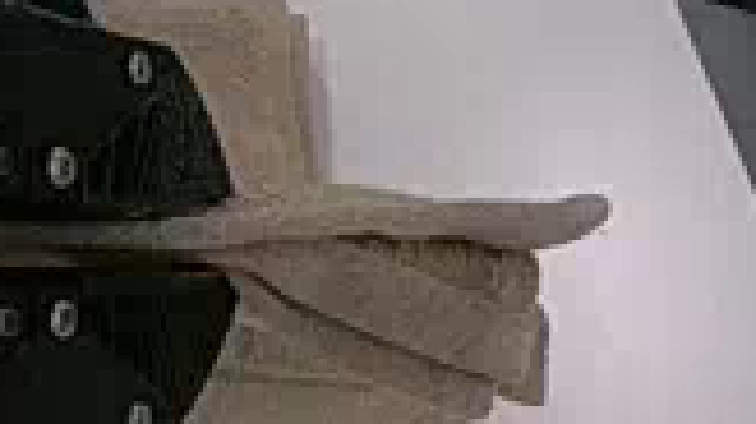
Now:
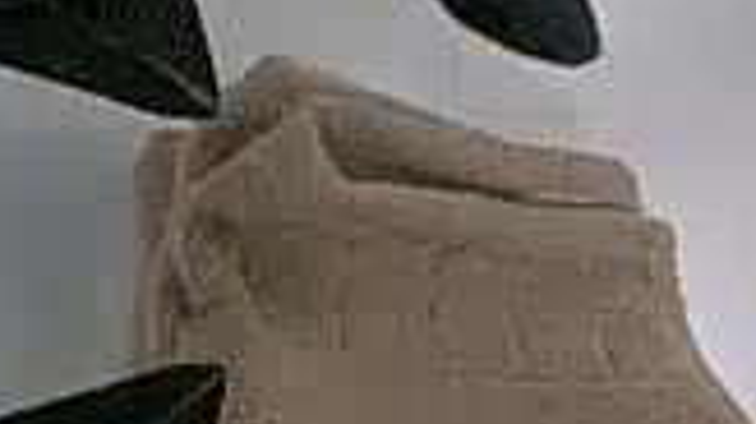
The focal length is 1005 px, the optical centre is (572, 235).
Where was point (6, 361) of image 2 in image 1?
out of view
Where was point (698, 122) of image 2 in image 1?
out of view
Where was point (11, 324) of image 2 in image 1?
out of view
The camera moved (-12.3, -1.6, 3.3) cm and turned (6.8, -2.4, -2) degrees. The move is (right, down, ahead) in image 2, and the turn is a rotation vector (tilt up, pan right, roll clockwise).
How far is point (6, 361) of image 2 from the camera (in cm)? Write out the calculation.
Match in image 1: out of view, so can't triangulate
Depth ≈ 28.0 cm
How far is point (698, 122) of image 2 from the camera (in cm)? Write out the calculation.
Match in image 1: out of view, so can't triangulate
Depth ≈ 51.9 cm
